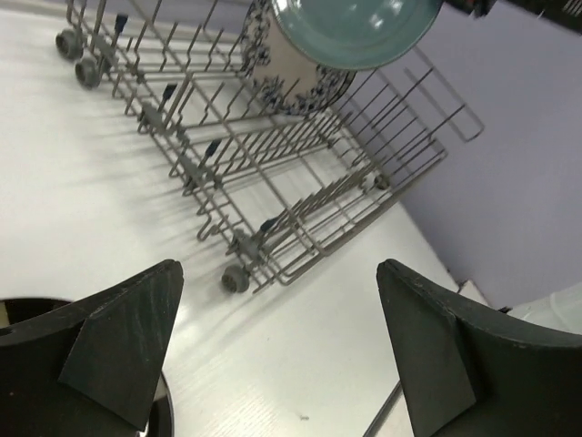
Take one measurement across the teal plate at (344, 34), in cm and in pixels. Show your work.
Physical size ≈ 16.5 cm
Edge pixels: (285, 35), (423, 35)
Size in pixels = 423 - 285 = 138 px
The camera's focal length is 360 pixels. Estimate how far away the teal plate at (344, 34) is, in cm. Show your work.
Depth = focal length * physical size / size in pixels = 360 * 16.5 / 138 = 43.0 cm
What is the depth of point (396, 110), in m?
0.822
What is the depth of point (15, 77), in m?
0.408
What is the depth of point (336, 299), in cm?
53.8
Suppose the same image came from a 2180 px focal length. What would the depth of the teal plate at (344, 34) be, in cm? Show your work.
Depth = focal length * physical size / size in pixels = 2180 * 16.5 / 138 = 260.7 cm
